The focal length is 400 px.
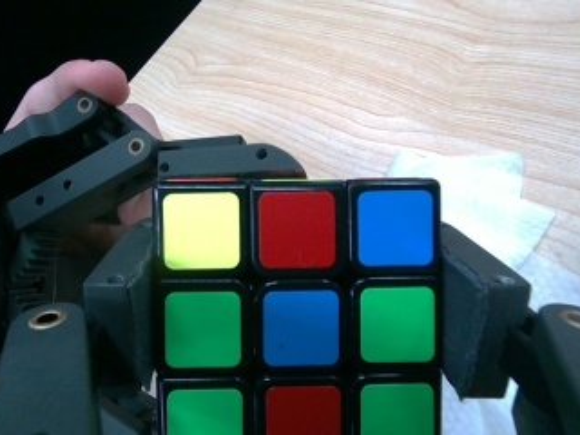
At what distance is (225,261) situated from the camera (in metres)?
0.077

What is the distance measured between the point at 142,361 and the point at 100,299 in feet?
0.047

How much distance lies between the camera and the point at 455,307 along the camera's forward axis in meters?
0.079

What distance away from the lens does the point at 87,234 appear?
0.147 metres

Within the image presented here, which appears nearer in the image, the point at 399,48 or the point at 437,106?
the point at 437,106

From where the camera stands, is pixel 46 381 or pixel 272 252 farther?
pixel 272 252

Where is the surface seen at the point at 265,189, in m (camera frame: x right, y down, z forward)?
(-0.005, -0.006, 0.078)

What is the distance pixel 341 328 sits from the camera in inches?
3.14

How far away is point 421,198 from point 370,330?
0.093 feet

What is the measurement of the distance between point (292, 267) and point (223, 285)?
0.014 metres

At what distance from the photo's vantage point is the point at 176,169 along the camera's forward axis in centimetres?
11.7

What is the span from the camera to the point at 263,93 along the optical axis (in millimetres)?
311

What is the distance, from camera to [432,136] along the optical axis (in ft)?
0.743

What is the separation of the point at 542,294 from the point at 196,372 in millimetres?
151

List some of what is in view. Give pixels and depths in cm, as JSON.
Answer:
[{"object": "tissue", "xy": [479, 198], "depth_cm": 19.8}, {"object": "cube", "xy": [298, 299], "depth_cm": 7.9}, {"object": "table", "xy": [432, 82], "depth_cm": 24.5}]

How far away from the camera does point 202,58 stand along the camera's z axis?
38.0 cm

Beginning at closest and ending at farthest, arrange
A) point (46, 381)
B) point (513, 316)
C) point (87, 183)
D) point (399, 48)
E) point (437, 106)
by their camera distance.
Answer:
point (46, 381)
point (513, 316)
point (87, 183)
point (437, 106)
point (399, 48)

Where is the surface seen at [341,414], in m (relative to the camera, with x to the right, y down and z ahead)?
(0.010, 0.040, 0.081)
